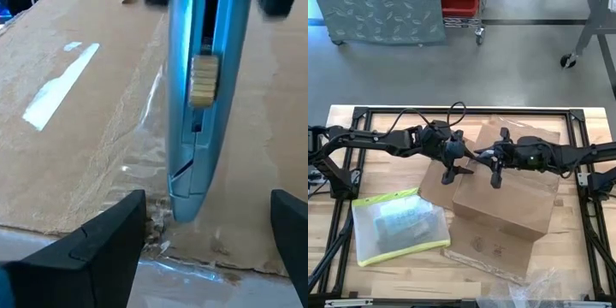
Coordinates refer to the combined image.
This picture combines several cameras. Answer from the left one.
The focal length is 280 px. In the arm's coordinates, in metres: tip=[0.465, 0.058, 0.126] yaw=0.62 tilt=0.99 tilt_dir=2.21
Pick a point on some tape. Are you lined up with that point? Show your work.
Tape: pixel (155, 185)
Where the gripper would land if it went straight down: (208, 204)
Error right in the image ≈ -0.022 m
Error up in the image ≈ 0.013 m
Image right, in the arm's axes = (cos(yaw), sin(yaw)) = (cos(0.62), sin(0.62)) = (0.814, 0.581)
Image up, in the arm's axes = (-sin(yaw), cos(yaw)) = (-0.581, 0.814)
Move = error right × image right + error up × image up = -0.022 × (0.814, 0.581) + 0.013 × (-0.581, 0.814) = (-0.025, -0.002) m
Target = tip + move = (0.465, 0.058) + (-0.025, -0.002) = (0.440, 0.056) m
Length of the move = √((-0.025)² + (-0.002)²) = 0.025 m
Lined up (within 0.02 m)? 0.025 ≥ 0.02, so no
